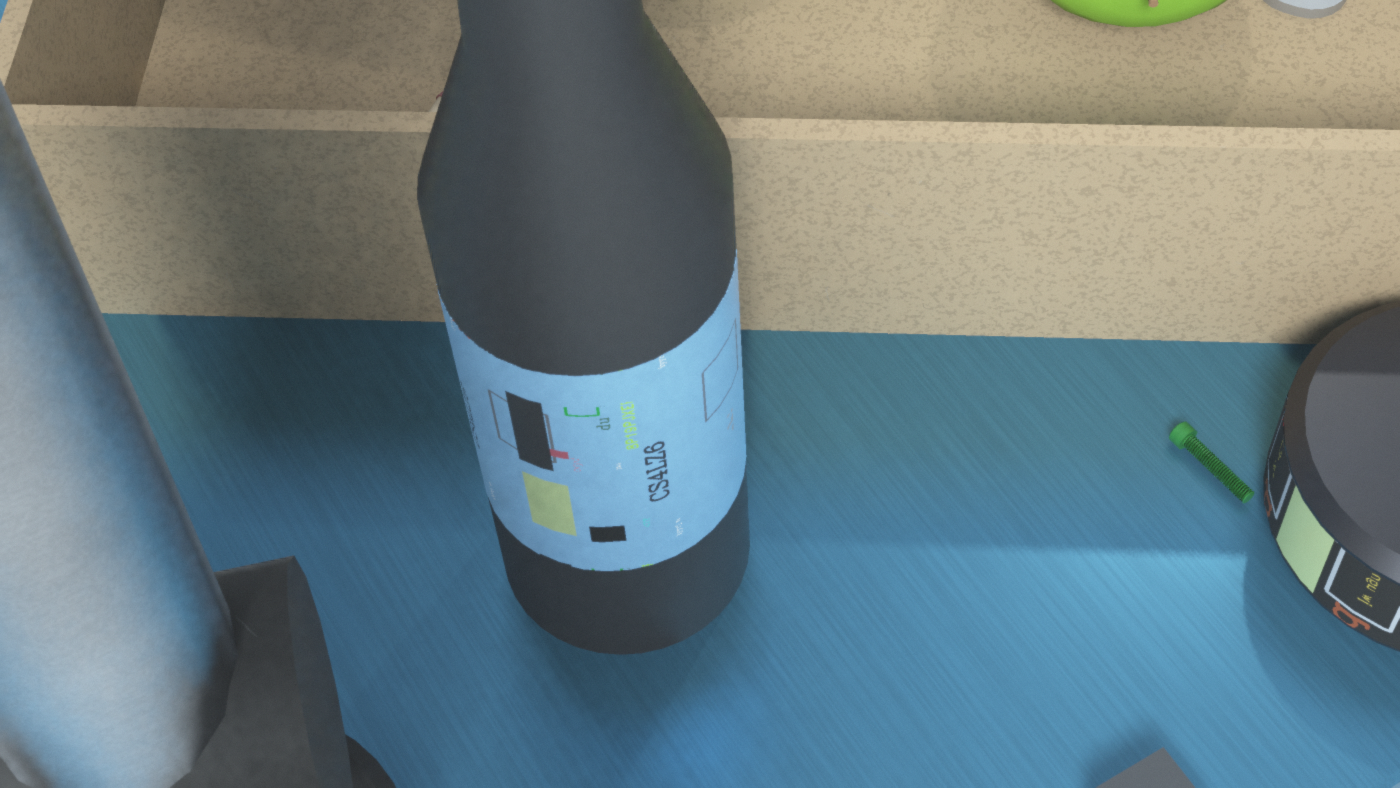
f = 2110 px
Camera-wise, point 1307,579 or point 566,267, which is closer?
Point 566,267
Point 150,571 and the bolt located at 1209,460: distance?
28.4 centimetres
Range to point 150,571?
32.2 centimetres
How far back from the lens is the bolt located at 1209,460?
51.4 centimetres
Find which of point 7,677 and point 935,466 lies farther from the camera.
Point 935,466
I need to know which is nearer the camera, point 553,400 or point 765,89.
Point 553,400
